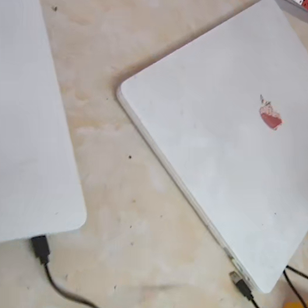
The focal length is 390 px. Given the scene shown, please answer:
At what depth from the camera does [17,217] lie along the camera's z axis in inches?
9.57

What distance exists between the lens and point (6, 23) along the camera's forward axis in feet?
0.975

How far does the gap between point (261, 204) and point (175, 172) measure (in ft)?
0.321

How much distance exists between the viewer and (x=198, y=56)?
40.2cm

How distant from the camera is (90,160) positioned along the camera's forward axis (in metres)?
0.303

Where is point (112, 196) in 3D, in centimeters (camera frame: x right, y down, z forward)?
(-3.1, 3.2, 30.0)

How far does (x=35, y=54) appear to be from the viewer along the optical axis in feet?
0.981

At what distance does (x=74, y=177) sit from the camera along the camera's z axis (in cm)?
27.5

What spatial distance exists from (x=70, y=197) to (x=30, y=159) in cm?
3.6

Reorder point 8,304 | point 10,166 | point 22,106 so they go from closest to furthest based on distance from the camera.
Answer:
1. point 8,304
2. point 10,166
3. point 22,106

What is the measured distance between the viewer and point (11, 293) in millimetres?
234

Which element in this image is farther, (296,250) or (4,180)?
(296,250)

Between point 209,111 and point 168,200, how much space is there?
99 millimetres

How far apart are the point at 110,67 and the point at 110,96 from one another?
1.11 inches

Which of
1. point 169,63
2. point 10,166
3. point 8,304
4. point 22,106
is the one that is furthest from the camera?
point 169,63

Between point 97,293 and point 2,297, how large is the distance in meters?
0.063

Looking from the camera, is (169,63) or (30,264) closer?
(30,264)

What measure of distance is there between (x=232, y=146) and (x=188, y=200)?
0.254 feet

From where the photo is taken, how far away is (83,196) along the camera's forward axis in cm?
28.7

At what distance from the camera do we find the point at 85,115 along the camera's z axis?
0.317 m

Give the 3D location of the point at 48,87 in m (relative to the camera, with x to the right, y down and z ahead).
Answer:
(-0.076, -0.044, 0.294)

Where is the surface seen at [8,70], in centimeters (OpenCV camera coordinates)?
(-10.1, -5.3, 28.2)

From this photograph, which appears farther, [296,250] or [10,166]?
[296,250]
